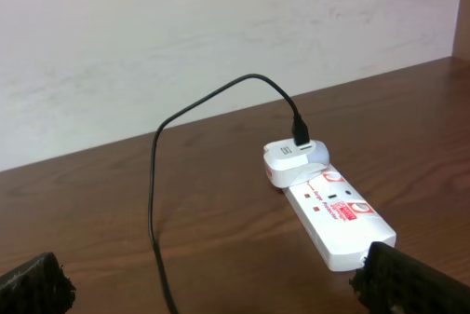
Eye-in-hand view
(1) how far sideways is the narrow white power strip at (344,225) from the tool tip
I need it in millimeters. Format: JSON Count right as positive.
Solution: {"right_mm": 128}
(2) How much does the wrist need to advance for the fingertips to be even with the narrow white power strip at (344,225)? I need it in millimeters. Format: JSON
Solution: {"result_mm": 158}
